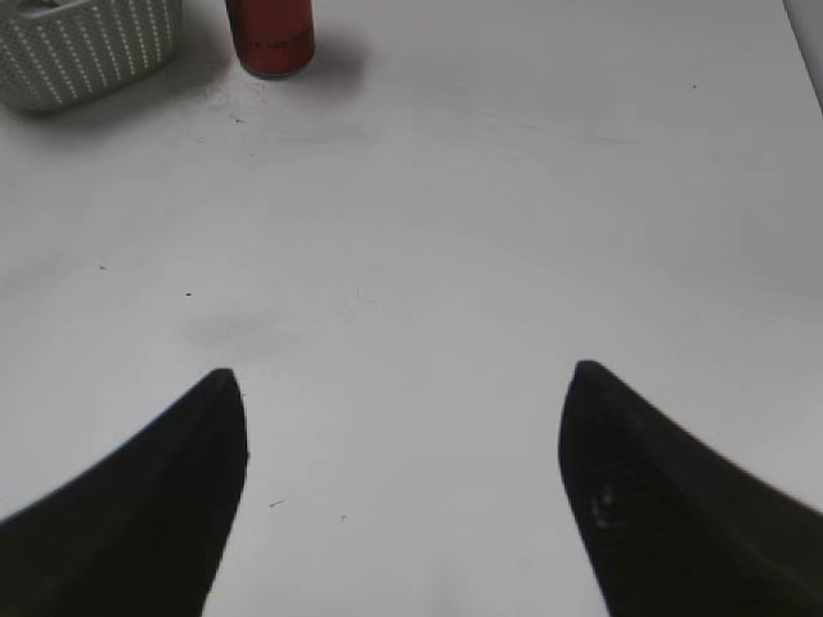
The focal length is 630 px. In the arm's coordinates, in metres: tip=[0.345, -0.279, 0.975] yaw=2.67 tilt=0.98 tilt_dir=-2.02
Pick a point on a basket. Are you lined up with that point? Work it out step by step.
Basket: pixel (67, 54)
Going straight down, the gripper lands at: (416, 565)
Offset right in the picture ≈ -0.198 m
Offset up in the picture ≈ 0.274 m
Picture right, in the arm's axes = (cos(yaw), sin(yaw)) = (cos(2.67), sin(2.67)) = (-0.891, 0.454)
Picture up, in the arm's axes = (-sin(yaw), cos(yaw)) = (-0.454, -0.891)
Move = offset right × picture right + offset up × picture up = -0.198 × (-0.891, 0.454) + 0.274 × (-0.454, -0.891) = (0.052, -0.334) m
Target = tip + move = (0.345, -0.279) + (0.052, -0.334) = (0.397, -0.613) m
Length of the move = √(0.052² + (-0.334)²) = 0.338 m
Lined up (within 0.02 m)? 0.338 ≥ 0.02, so no
